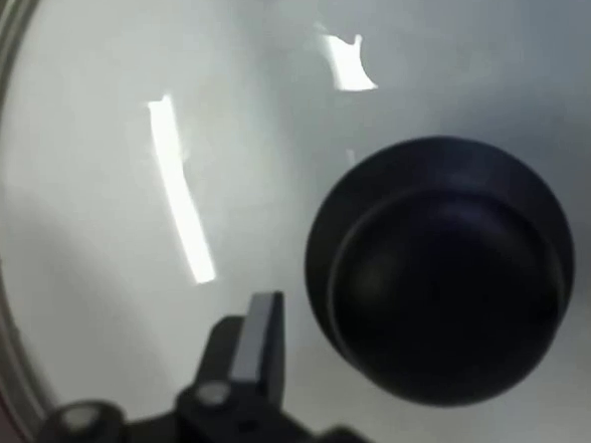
Is the distance from the camera to pixel (562, 246) smaller than the distance from the camera to pixel (422, 112)?
=> yes
When you look at this photo, can you tell me which of the two, pixel (510, 269) or pixel (104, 139), is positioned farther away from the camera that took it?
=> pixel (104, 139)
In terms of depth, which comes first from the camera: pixel (416, 324) or pixel (437, 35)?
=> pixel (416, 324)
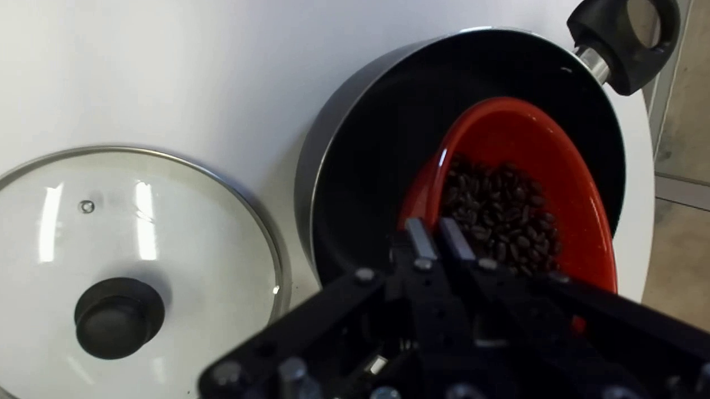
Is the distance from the camera to pixel (167, 32) smaller than the distance from the camera to pixel (678, 277)?
=> yes
When you look at this photo, can you tell me which of the two, pixel (326, 310) or pixel (459, 202), is positioned farther away from the camera that took it?
=> pixel (459, 202)
In terms of depth, which comes first from the camera: pixel (335, 259) or pixel (310, 181)?
=> pixel (310, 181)
